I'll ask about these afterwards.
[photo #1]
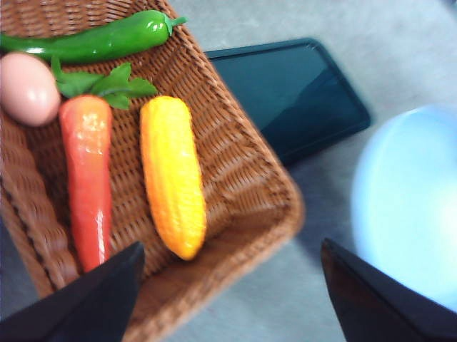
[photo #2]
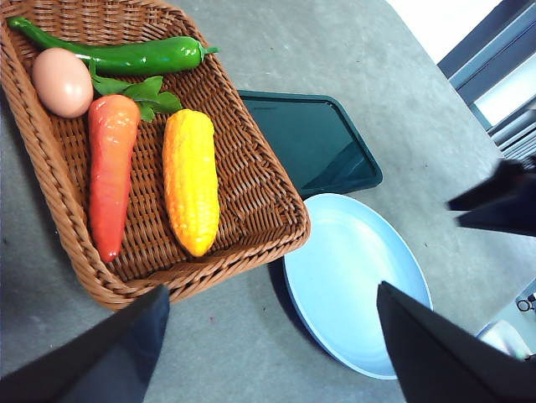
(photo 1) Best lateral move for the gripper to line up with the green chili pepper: left.
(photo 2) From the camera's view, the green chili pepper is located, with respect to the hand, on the left.
